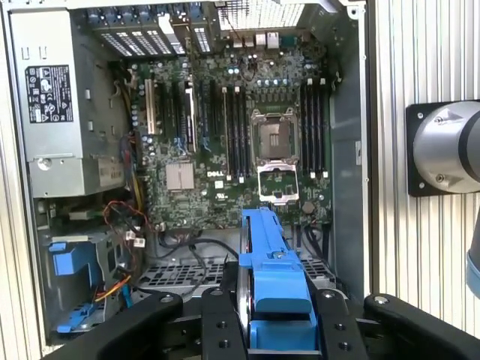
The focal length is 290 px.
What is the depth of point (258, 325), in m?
0.093
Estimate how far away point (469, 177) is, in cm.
42.5
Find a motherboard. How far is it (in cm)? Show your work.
Position in the image: (230, 123)
Opposite edges: (138, 139), (328, 129)
Span in the image = sqrt((328 - 138)^2 + (139 - 129)^2) = 190 px
Physical span: about 31.2 cm
Depth = focal length * physical span / span in the image = 290 * 31.2 / 190 = 47.6 cm
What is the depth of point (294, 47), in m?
0.467
